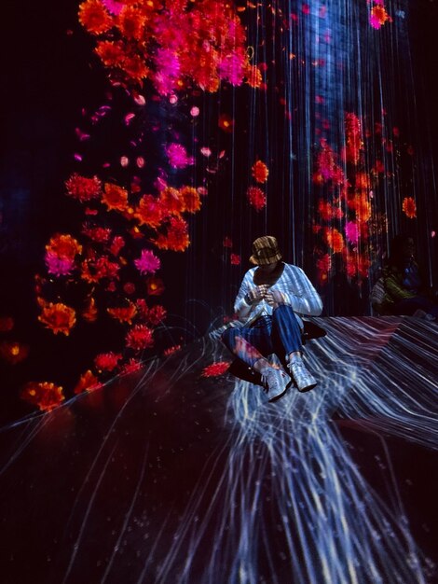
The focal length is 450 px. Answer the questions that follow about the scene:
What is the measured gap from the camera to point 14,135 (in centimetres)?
279

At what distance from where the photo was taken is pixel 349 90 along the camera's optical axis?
4781mm

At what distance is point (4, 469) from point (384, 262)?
4089 millimetres

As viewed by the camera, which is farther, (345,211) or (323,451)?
(345,211)

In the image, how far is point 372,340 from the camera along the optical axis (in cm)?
259

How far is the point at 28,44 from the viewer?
2.87 metres

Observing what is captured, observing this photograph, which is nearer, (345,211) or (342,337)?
(342,337)

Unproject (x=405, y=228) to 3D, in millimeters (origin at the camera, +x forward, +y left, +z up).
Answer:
(5145, -2157, 737)

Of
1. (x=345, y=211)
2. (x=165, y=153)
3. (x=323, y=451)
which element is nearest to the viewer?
(x=323, y=451)

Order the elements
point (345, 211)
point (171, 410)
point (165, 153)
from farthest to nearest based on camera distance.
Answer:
point (345, 211), point (165, 153), point (171, 410)

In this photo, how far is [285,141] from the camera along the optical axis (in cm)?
415

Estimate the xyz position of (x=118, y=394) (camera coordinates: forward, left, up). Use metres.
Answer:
(2.57, 0.58, -0.59)

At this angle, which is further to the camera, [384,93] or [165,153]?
[384,93]

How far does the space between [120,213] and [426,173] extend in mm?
3974

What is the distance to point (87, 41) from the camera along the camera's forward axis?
10.1 feet

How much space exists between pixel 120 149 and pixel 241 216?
113 centimetres

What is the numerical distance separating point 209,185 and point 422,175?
3.10 m

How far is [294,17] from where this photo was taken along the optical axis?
436cm

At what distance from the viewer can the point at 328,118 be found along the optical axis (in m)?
4.57

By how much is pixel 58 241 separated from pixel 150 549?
2045mm

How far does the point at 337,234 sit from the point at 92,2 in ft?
9.41

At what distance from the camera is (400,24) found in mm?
5273

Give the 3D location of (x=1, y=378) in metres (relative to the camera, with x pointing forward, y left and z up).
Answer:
(2.64, 1.29, -0.51)
